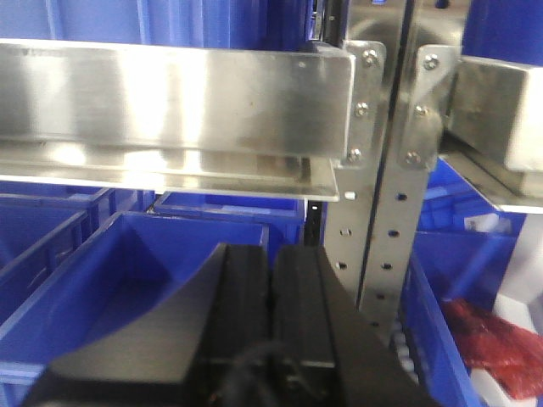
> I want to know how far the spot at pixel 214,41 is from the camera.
303 millimetres
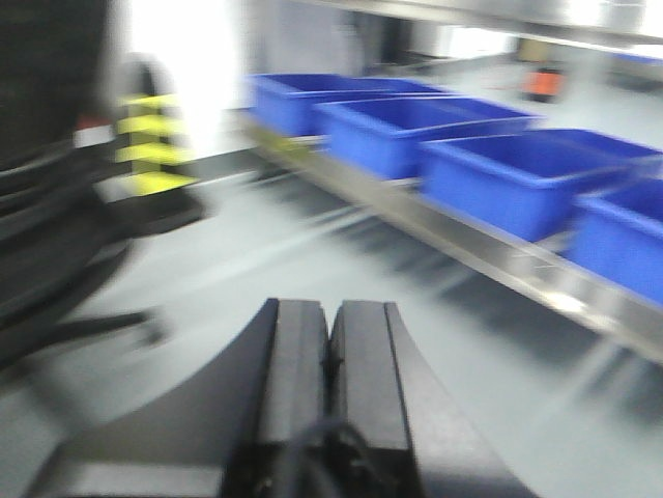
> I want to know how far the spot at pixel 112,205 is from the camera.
1097 millimetres
